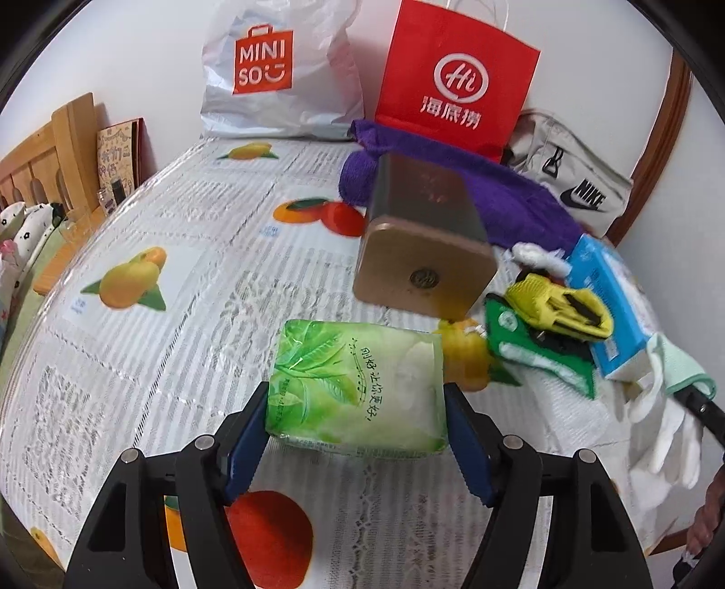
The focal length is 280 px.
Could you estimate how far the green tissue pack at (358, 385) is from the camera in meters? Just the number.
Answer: 0.105
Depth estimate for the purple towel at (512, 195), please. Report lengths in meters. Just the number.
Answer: 0.375
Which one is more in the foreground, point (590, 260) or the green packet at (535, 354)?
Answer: green packet at (535, 354)
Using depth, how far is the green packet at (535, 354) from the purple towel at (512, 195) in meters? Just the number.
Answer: 0.327
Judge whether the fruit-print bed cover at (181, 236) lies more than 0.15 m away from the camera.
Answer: Yep
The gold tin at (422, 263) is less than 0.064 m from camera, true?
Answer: Nope
